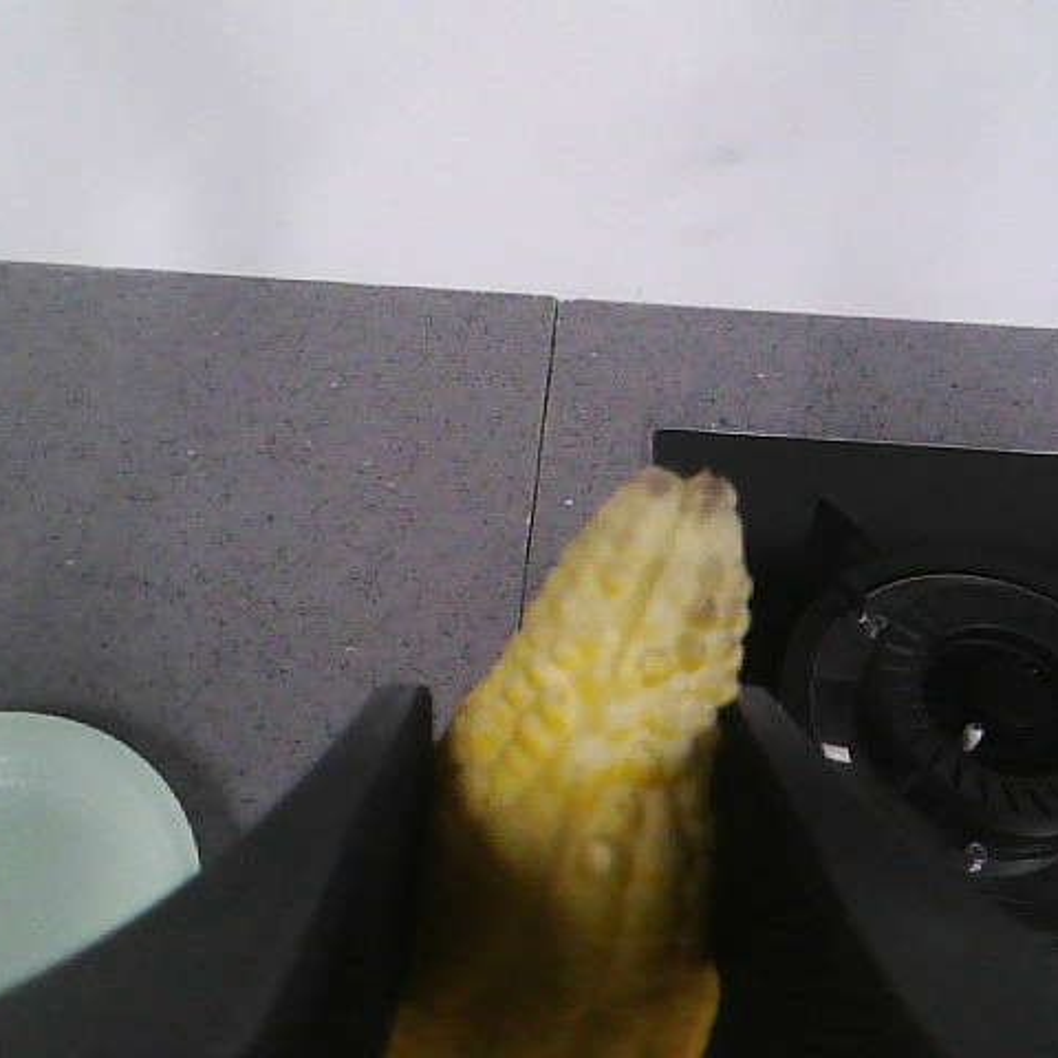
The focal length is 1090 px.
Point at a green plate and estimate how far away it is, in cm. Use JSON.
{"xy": [1, 860], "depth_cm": 43.2}
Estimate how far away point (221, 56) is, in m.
0.551
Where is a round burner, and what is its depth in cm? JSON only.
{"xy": [995, 704], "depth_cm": 44.9}
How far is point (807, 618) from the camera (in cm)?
50.5
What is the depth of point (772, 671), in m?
0.496
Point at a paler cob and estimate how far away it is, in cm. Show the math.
Pixel: (620, 640)
Opposite edges: (438, 756), (711, 777)
Span in pixels = √((711 − 438)² + (777 − 756)²) = 274 px
Physical span ≈ 2.8 cm
Distance = focal length × physical span / span in pixels = 1090 × 2.8 / 274 = 11.1 cm
